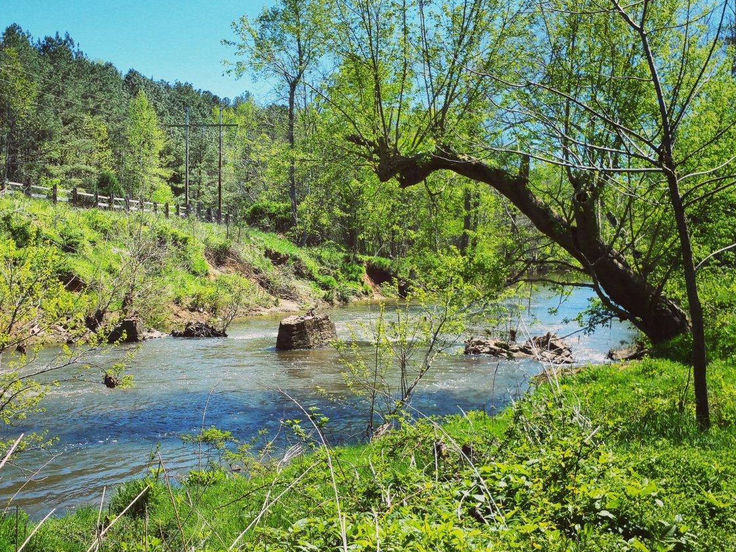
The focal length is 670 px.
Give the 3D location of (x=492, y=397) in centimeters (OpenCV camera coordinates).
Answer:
(256, 254, 1447)

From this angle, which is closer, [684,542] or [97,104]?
[684,542]

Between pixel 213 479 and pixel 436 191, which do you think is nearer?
pixel 213 479

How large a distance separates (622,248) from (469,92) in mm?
4634

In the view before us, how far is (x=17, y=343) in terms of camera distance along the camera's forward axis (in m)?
7.27

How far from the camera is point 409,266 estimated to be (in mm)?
14716

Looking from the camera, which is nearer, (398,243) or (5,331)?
(5,331)

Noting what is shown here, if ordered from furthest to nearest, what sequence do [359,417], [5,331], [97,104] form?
[97,104]
[359,417]
[5,331]

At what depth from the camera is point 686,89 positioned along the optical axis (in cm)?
1342

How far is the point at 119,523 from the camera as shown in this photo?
7258 mm

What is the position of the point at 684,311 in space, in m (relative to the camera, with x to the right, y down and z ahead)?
(6.57, 0.74, 14.91)

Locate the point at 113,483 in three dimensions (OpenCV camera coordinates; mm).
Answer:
(-3439, 2805, 8814)

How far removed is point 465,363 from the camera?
18.9 metres

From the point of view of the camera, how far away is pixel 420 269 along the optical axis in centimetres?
1582

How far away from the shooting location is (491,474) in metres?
6.05

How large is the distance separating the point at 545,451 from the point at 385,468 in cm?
162

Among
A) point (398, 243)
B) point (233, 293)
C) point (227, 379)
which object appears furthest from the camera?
point (398, 243)

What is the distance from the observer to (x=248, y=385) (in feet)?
51.1

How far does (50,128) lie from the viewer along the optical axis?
51.9 m

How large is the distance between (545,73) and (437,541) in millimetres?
8512

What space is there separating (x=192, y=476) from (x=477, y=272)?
786 cm

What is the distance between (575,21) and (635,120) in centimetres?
232

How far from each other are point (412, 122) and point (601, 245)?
16.3 feet
